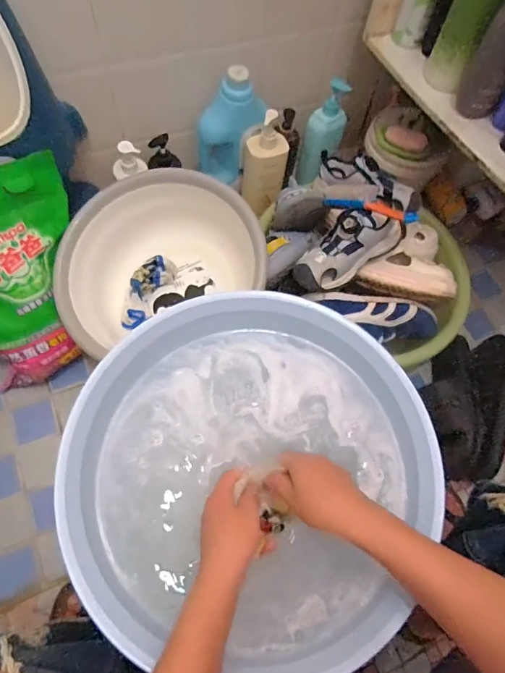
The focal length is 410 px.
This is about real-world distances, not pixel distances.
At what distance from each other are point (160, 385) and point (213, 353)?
0.08m

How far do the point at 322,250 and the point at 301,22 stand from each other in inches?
21.54

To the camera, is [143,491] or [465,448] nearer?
[143,491]

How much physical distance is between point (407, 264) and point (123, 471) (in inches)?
21.76

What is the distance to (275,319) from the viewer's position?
53.0 centimetres

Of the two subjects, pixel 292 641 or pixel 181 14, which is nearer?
pixel 292 641

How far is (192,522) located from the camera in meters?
0.43

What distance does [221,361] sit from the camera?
0.52m

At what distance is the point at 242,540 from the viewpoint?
0.37m

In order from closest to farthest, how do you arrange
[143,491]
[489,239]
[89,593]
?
[89,593] → [143,491] → [489,239]

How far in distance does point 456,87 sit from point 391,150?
17.7 centimetres

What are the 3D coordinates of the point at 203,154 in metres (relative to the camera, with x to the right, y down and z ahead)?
(-0.099, -0.369, 0.822)

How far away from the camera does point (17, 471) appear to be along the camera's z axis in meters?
0.68

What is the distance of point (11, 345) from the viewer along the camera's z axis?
65.7 cm

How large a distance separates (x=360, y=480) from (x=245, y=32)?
2.909 ft

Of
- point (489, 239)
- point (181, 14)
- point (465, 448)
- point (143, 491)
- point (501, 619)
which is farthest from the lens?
point (489, 239)

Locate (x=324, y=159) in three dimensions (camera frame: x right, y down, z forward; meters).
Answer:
(0.130, -0.319, 0.730)

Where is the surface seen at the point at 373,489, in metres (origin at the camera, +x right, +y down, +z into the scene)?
(0.138, 0.174, 0.460)

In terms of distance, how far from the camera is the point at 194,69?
86.0 cm

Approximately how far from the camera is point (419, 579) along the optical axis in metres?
0.32

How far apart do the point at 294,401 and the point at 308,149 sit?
627 mm

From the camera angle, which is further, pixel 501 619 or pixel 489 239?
pixel 489 239

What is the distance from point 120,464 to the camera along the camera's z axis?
447mm
